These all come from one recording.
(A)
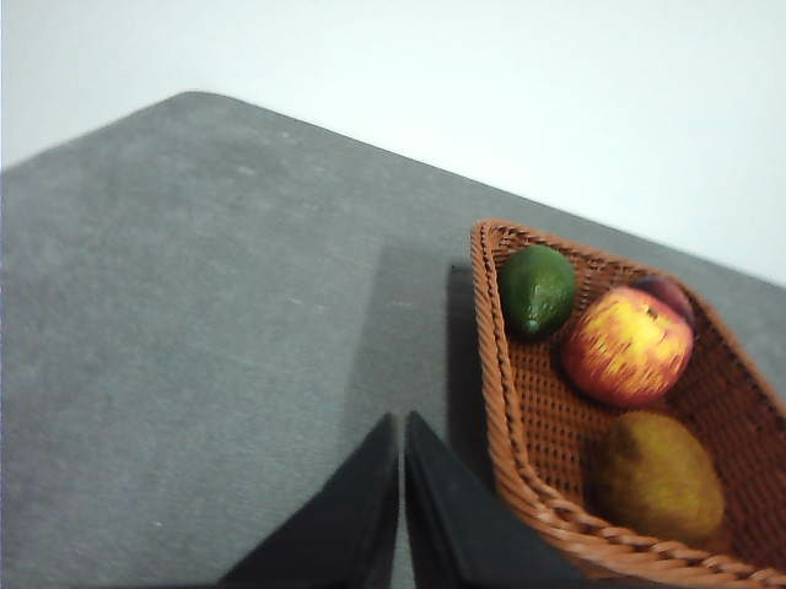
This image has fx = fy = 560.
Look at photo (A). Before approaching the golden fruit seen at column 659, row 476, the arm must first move 0.117 m right and 0.098 m down.
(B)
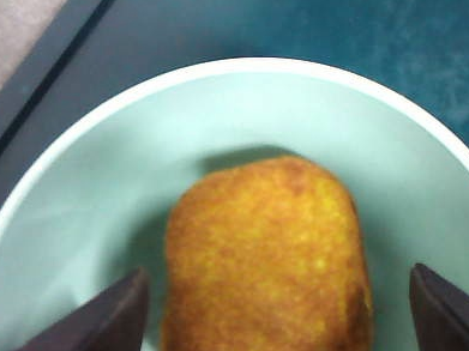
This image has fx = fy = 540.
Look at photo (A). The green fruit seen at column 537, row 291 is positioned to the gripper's right.
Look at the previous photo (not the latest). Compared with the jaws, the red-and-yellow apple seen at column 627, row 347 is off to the right.
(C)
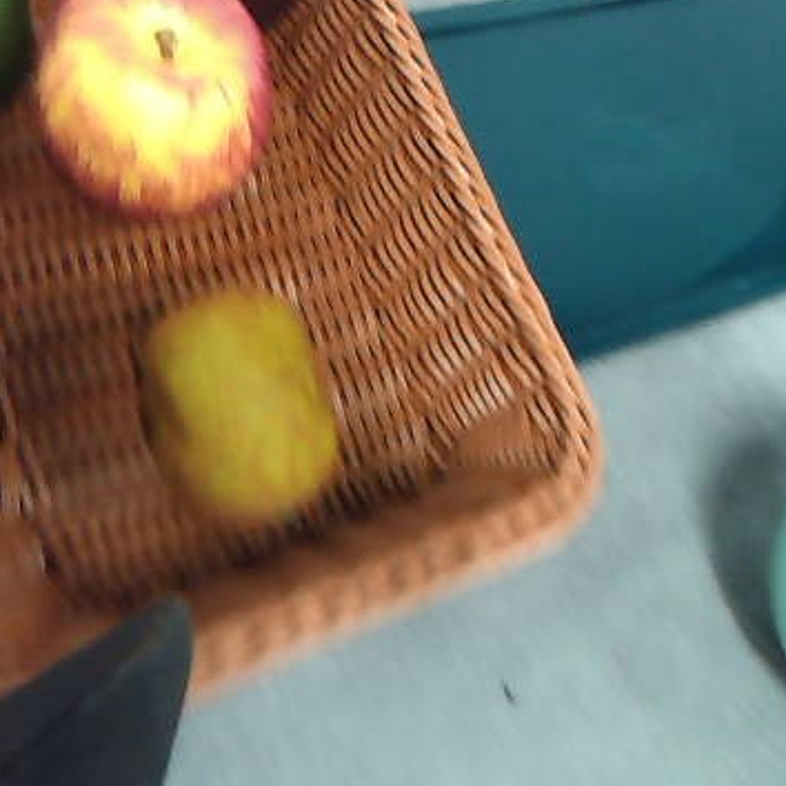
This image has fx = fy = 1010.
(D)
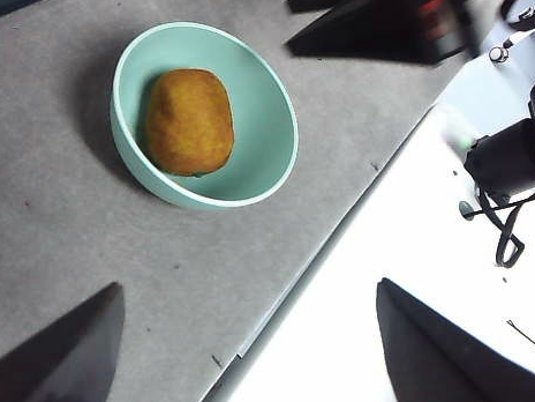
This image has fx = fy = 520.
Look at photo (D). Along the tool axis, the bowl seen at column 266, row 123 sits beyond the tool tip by 0.243 m.
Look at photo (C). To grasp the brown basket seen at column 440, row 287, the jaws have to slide left.
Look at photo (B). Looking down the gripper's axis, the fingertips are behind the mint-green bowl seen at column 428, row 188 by 0.017 m.
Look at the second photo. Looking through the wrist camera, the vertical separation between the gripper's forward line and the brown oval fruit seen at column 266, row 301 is 0.005 m down.
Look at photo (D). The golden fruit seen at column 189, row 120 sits 0.201 m from the gripper's fingertips.
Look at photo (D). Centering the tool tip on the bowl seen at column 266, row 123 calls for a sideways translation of 0.009 m right.
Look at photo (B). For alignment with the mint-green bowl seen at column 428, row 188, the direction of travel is right.
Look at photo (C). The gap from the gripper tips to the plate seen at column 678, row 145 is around 0.358 m.
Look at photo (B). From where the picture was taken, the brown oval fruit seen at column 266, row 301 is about 0.125 m away.
